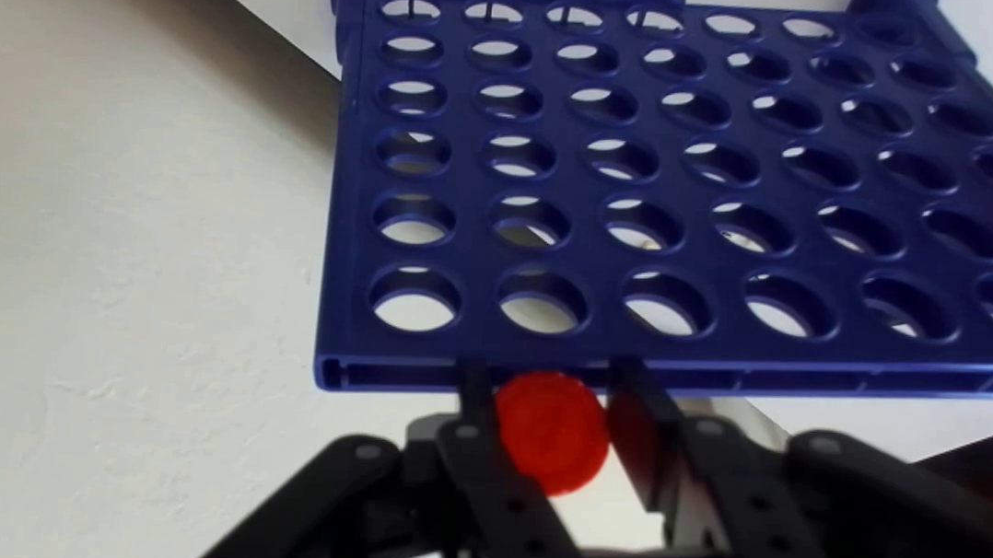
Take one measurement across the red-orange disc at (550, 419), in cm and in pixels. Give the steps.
Physical size ≈ 3.0 cm
Endpoints: (543, 372), (563, 492)
Size in pixels = √((563 - 543)² + (492 - 372)²) = 122 px
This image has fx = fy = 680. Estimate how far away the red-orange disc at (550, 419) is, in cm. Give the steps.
Distance = focal length × physical size / size in pixels = 680 × 3.0 / 122 = 16.7 cm
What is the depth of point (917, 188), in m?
0.226
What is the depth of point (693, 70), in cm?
26.3
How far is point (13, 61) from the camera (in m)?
0.277
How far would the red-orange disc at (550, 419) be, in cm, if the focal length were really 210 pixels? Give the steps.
Distance = focal length × physical size / size in pixels = 210 × 3.0 / 122 = 5.2 cm
